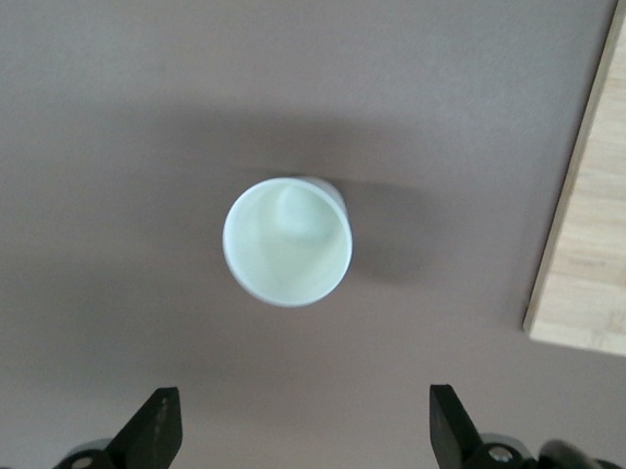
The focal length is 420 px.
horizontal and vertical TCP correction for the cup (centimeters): 2.2 to the left; 4.4 up
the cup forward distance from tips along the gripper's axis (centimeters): 16.7
